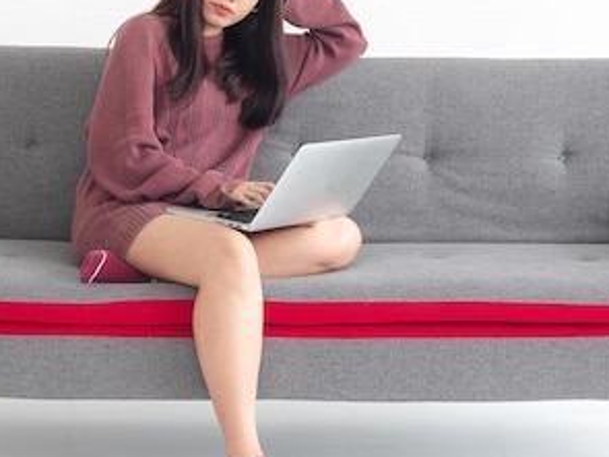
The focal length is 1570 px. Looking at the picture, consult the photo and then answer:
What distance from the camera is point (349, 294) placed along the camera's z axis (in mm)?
2880

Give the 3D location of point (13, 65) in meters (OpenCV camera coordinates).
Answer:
(-0.65, -0.36, 3.48)

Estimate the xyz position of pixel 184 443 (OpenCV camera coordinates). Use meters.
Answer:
(-0.25, 0.45, 3.34)

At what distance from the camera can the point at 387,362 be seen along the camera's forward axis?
2.88 m

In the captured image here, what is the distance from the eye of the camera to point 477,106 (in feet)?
11.4

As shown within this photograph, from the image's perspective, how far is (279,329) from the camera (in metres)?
2.87

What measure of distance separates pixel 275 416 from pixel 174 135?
0.77m

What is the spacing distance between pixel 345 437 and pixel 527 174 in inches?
27.3

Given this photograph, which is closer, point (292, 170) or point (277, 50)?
point (292, 170)

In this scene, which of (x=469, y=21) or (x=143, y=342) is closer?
(x=143, y=342)

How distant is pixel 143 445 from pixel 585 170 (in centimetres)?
112

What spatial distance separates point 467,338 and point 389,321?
146 millimetres

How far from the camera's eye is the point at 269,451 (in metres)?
3.28

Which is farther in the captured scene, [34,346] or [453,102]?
[453,102]

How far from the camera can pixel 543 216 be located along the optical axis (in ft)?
11.3

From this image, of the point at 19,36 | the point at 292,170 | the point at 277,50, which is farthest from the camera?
the point at 19,36

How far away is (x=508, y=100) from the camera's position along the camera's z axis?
3.46 m

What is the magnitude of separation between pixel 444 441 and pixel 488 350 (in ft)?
1.81

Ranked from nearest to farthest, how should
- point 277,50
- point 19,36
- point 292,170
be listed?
point 292,170, point 277,50, point 19,36

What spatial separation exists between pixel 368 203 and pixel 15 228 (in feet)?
2.54

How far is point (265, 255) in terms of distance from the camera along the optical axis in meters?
2.98

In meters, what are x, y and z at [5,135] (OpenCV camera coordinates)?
(-0.66, -0.20, 3.46)

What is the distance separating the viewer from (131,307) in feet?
9.42
